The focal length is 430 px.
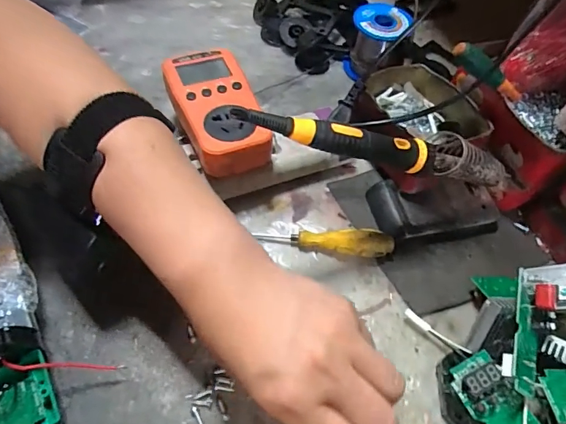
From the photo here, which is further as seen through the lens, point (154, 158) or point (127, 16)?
point (127, 16)

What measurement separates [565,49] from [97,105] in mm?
364

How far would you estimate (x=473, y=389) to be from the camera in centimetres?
29.2

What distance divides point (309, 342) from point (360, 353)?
2.8 centimetres

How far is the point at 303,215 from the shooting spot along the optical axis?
1.260 ft

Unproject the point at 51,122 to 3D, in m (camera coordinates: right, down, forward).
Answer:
(-0.134, -0.052, 0.250)

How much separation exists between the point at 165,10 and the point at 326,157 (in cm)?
29.4

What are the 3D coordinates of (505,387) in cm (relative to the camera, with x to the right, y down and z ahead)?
(14.9, 11.8, 28.9)

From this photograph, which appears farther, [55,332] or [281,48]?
[281,48]

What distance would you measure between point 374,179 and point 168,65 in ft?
0.69

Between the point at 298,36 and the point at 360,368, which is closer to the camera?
the point at 360,368

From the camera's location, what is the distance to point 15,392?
26.9 cm

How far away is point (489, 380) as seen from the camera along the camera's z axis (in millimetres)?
288

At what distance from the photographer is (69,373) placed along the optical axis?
29.4cm

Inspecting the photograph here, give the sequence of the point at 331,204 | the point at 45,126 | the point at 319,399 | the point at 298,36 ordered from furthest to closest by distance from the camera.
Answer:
the point at 298,36 > the point at 331,204 > the point at 45,126 > the point at 319,399

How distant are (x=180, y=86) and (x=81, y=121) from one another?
0.14 metres

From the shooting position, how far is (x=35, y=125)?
25.1 cm

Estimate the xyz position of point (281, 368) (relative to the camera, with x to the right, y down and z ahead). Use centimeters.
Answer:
(-0.1, 7.3, 20.1)

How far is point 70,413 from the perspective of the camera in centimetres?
28.3

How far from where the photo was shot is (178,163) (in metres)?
0.26

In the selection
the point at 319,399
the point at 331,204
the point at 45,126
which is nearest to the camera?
the point at 319,399

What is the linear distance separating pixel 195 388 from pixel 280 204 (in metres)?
0.17

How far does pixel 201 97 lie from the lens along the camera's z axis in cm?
36.5
